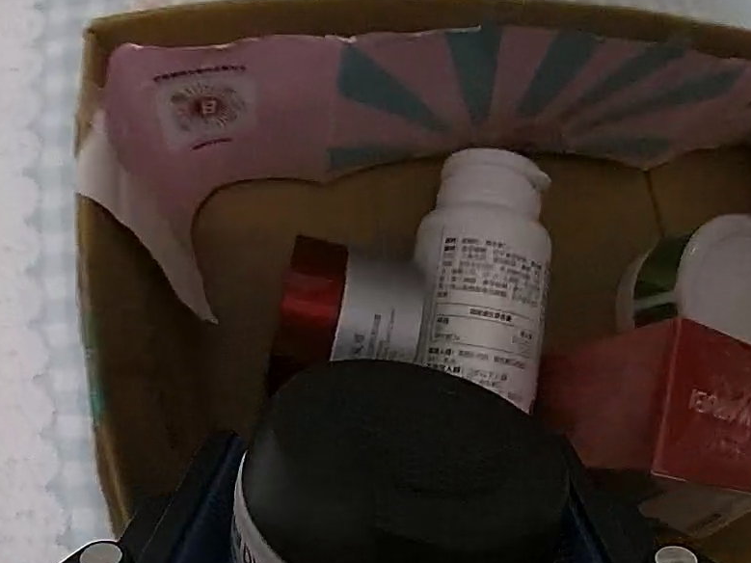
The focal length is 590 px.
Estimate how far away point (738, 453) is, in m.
0.13
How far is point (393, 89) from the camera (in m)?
0.16
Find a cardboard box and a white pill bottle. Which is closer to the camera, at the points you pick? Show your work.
Cardboard box: pixel (174, 376), depth ≈ 15.6 cm
White pill bottle: pixel (484, 245), depth ≈ 18.3 cm
Compare the depths: 15.6 < 18.3
Closer: cardboard box
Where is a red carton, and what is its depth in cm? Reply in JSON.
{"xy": [677, 397], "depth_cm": 13.3}
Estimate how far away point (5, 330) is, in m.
0.18
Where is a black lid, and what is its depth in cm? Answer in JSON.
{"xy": [398, 485], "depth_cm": 8.2}
